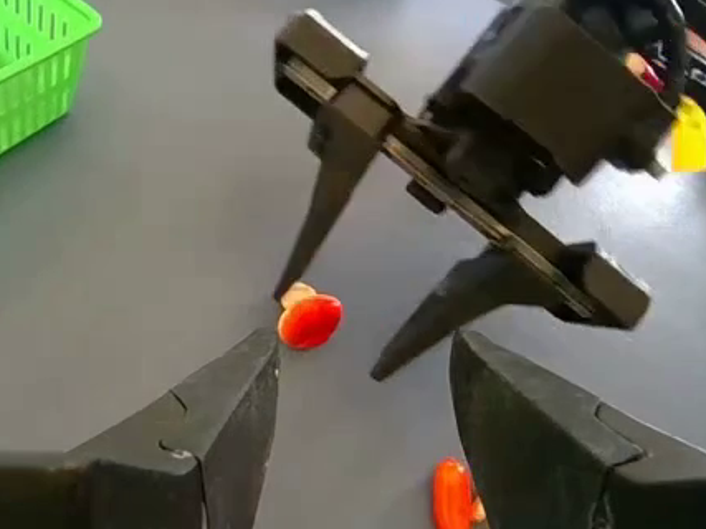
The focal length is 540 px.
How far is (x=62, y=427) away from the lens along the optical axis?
0.192 m

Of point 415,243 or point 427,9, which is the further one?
point 427,9

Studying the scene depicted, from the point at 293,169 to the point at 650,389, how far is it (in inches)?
9.23

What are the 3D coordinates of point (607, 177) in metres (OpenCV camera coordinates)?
(0.182, -0.063, 0.401)

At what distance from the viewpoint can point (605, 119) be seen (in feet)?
0.541

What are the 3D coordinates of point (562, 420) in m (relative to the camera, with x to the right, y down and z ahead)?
(0.027, 0.020, 0.071)

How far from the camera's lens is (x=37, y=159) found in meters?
0.241

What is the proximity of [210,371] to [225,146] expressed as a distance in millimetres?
225

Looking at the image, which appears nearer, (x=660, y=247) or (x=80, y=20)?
(x=80, y=20)

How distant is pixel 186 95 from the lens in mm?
294

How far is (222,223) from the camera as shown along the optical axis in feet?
0.860

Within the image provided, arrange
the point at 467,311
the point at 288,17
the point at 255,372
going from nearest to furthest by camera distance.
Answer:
the point at 255,372
the point at 467,311
the point at 288,17

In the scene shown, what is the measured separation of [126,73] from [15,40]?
0.056m

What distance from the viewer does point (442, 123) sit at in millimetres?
210

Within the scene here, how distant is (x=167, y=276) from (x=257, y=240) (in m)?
0.049

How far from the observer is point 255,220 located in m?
0.271

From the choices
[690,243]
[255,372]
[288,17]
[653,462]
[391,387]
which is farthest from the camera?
[690,243]

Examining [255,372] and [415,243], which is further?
[415,243]

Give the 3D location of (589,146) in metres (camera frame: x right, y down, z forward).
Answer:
(0.071, -0.036, 0.169)

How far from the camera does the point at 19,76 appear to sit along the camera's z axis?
20.1 centimetres

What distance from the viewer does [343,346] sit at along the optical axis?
0.833ft

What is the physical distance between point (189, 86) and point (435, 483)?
0.244 m

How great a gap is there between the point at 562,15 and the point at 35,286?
0.712ft
